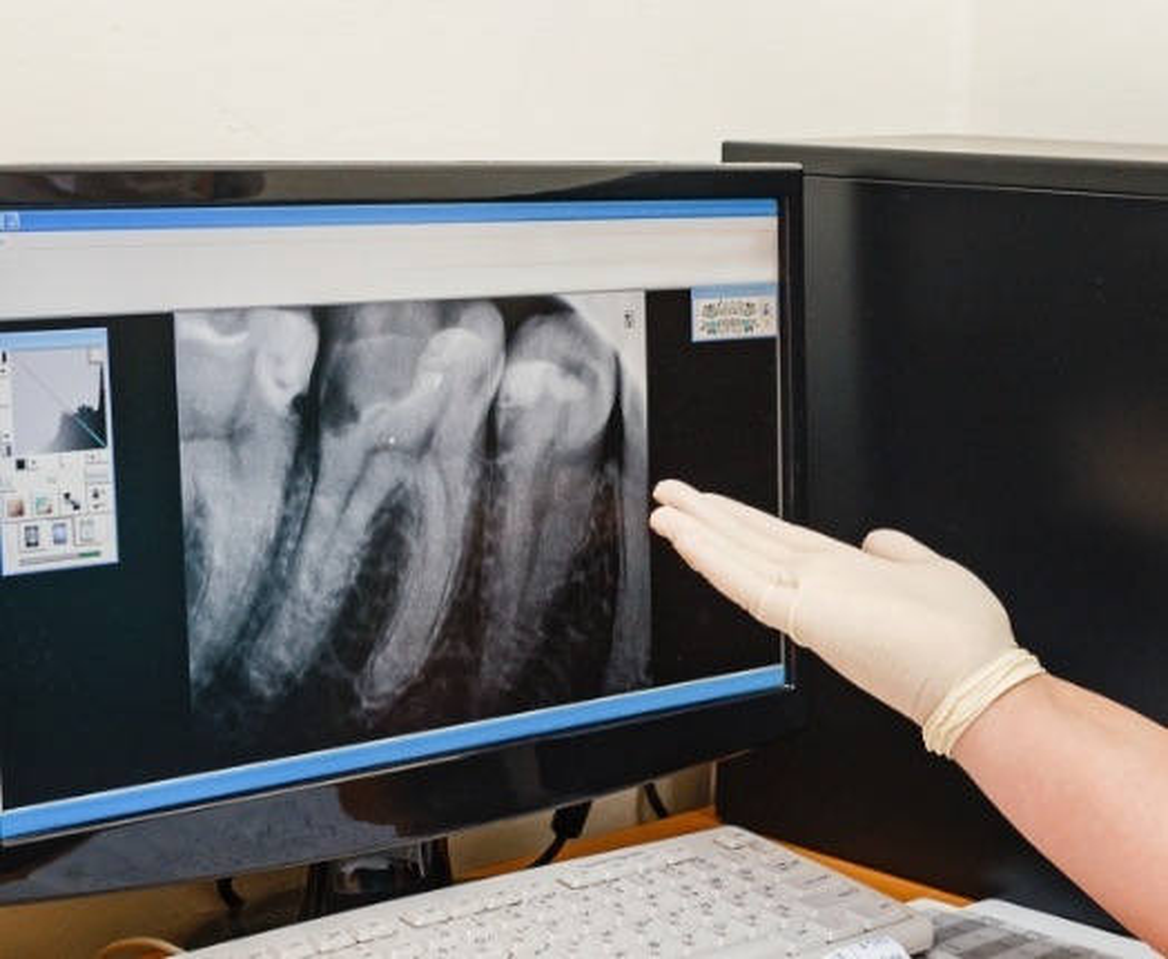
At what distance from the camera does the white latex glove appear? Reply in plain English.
The white latex glove lies at roughly 1.25 meters from the camera.

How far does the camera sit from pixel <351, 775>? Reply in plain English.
The distance from the camera to pixel <351, 775> is 1.32 meters.

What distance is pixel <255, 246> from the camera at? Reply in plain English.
The distance between the lens and pixel <255, 246> is 1.27 meters.

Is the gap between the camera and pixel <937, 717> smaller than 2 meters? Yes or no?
yes

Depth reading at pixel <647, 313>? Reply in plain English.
The depth at pixel <647, 313> is 1.38 meters.

